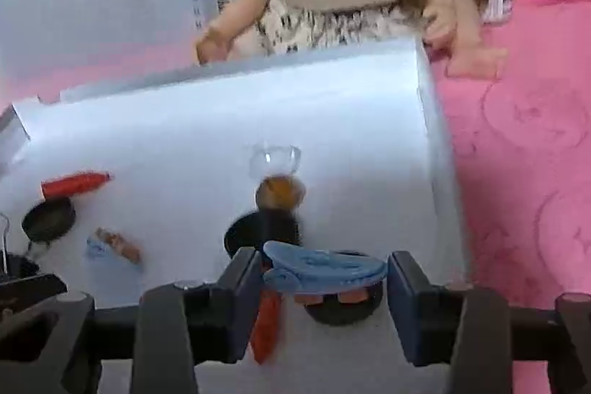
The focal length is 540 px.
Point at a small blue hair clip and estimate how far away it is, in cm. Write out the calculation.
Pixel: (299, 270)
Endpoints: (319, 295), (326, 251)
Span in pixels = √((326 − 319)² + (295 − 251)²) = 45 px
Real span ≈ 1.3 cm
Depth = focal length × real span / span in pixels = 540 × 1.3 / 45 = 15.6 cm
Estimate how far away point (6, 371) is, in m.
0.058
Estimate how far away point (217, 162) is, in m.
0.298
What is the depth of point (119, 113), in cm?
34.9
